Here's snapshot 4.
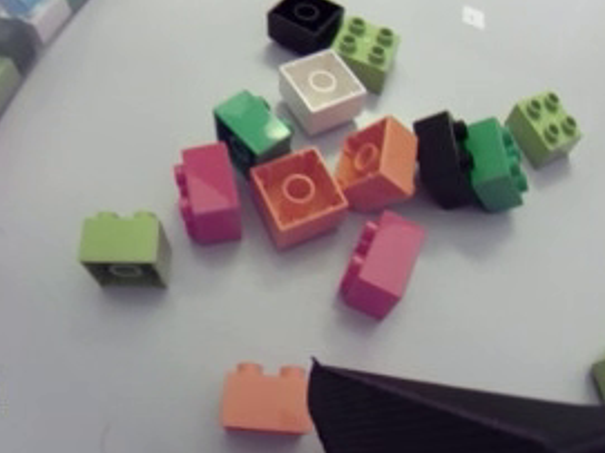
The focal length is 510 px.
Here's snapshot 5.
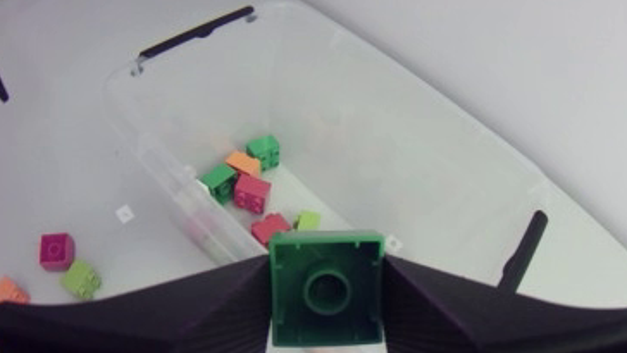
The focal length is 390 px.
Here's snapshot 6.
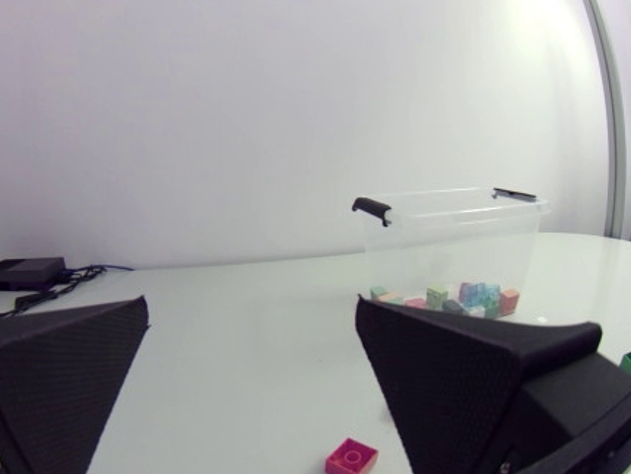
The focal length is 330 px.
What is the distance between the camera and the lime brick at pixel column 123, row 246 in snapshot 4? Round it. ~18 cm
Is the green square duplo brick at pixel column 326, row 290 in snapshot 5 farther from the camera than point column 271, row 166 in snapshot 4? no
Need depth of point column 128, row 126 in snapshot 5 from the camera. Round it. ~22 cm
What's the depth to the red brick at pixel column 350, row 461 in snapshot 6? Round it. ~23 cm
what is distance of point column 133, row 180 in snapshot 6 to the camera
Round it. ~71 cm
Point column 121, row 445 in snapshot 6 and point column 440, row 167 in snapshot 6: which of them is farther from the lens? point column 440, row 167 in snapshot 6
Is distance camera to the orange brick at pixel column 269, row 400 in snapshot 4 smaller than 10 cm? no
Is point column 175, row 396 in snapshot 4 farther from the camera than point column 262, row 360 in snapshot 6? no
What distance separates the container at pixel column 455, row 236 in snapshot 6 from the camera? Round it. ~39 cm
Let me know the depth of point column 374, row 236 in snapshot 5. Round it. ~10 cm
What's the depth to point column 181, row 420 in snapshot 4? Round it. ~19 cm
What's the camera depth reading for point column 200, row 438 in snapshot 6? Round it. ~26 cm
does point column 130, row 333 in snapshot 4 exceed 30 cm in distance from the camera no
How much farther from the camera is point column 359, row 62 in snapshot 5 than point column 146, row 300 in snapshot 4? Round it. 10 cm
